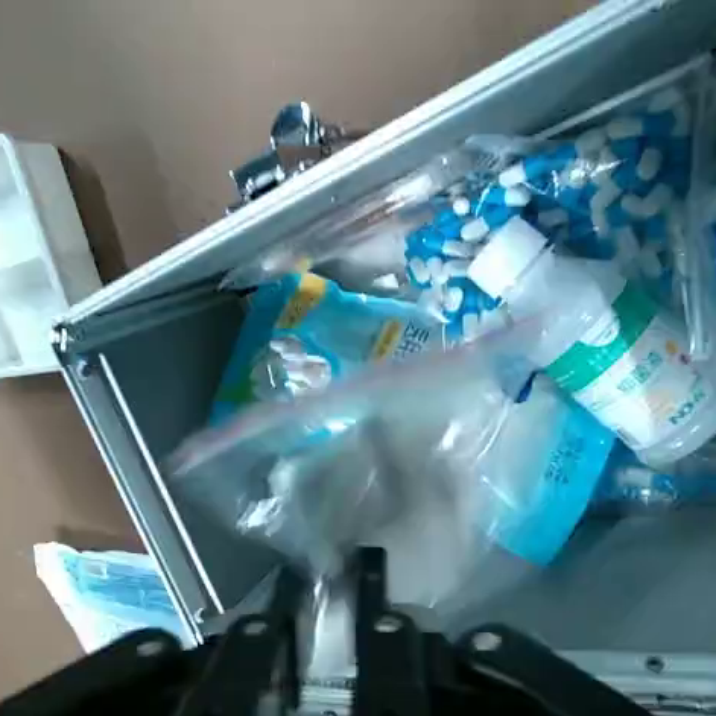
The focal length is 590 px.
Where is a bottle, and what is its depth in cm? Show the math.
Position in the image: (613, 350)
Opposite edges: (488, 242), (712, 434)
Size in the image = √((712 − 488)² + (434 − 242)²) = 295 px
Physical size ≈ 10.0 cm
Depth = focal length × physical size / size in the image = 590 × 10.0 / 295 = 20.0 cm
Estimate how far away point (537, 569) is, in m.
0.219
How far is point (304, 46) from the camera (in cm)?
27.2
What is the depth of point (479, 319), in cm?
22.7
